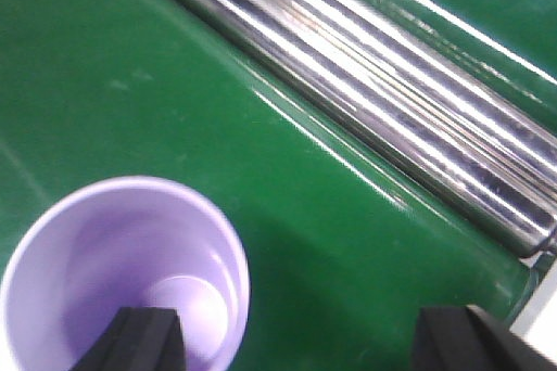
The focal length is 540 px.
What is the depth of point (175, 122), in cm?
29.9
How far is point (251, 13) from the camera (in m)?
0.325
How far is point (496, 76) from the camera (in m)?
0.316
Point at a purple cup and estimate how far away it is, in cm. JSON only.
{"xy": [129, 241], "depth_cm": 22.1}
